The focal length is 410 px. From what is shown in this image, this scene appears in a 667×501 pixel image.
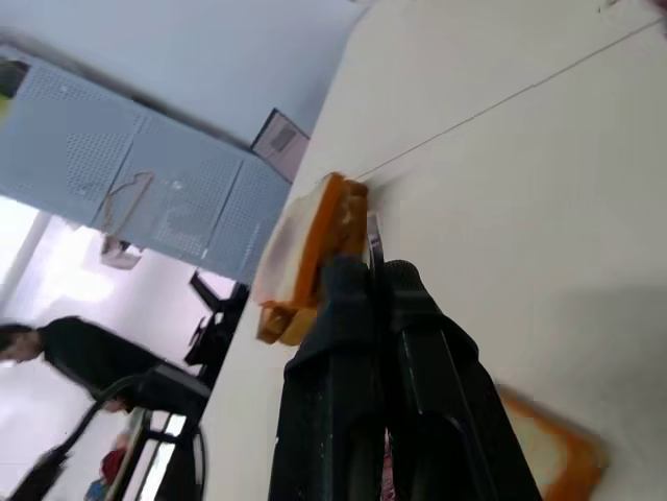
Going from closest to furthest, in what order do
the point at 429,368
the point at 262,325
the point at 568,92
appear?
the point at 429,368 → the point at 568,92 → the point at 262,325

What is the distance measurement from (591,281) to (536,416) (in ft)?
0.156

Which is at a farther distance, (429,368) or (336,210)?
(336,210)

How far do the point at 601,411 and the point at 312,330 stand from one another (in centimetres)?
9.6

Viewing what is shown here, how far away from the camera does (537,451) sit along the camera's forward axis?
116 millimetres

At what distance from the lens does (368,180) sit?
1.216 ft

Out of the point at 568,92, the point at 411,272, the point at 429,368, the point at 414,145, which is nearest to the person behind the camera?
the point at 429,368

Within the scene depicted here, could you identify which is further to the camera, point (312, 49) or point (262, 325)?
point (312, 49)

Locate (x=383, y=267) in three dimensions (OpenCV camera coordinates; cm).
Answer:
(1.2, 0.4, 9.2)

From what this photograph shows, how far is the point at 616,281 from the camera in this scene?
125 millimetres

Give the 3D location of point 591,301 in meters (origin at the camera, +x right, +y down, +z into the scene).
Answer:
(0.084, 0.016, 0.130)

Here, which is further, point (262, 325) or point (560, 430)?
point (262, 325)

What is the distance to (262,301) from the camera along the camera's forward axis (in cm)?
34.7

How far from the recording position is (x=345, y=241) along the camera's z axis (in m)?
0.311

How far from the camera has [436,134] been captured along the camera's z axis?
281mm

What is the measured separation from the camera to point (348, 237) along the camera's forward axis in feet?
1.025

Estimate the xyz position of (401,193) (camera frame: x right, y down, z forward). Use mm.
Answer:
(52, -41, 296)

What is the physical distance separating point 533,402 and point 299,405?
105mm

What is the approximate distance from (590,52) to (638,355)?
0.135m

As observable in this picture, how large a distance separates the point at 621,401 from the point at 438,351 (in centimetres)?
8.2

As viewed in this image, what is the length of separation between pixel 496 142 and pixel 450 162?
1.49 inches

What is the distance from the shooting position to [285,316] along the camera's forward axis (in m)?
0.348

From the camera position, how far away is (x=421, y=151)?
0.292 m
